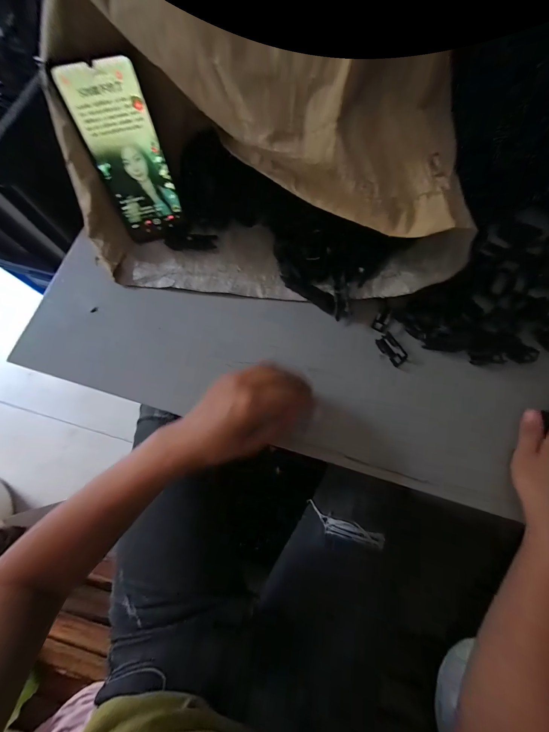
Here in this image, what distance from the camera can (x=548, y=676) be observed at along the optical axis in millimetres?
222

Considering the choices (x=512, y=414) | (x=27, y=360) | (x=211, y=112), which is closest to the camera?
(x=211, y=112)

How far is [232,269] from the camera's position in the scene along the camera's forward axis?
1.234 ft

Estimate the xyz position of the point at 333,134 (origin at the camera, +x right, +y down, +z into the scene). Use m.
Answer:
(0.043, -0.170, 0.208)

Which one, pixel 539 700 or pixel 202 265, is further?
pixel 202 265

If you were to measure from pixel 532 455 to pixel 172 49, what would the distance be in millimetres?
483

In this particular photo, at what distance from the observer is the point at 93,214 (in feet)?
1.143

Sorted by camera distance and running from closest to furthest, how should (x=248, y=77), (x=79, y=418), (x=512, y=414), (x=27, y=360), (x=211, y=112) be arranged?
1. (x=248, y=77)
2. (x=211, y=112)
3. (x=512, y=414)
4. (x=27, y=360)
5. (x=79, y=418)

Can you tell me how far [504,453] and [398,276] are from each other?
0.224 metres

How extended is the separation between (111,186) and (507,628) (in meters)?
0.592

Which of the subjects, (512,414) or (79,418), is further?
(79,418)

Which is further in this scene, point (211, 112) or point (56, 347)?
point (56, 347)

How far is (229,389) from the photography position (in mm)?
254

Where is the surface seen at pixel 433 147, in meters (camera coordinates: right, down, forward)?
(0.129, -0.177, 0.230)

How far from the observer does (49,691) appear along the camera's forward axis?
0.470 meters

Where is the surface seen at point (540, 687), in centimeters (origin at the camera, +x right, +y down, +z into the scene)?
(20.7, 25.0, 22.1)

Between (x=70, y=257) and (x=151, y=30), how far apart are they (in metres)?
0.254

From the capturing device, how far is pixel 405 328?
360 mm

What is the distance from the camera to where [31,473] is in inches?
56.70

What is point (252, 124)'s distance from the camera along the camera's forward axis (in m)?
0.230

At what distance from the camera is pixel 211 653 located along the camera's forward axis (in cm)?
33.4

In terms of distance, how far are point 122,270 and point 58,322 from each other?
0.343ft

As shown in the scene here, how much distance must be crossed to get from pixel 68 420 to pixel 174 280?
1.234 m
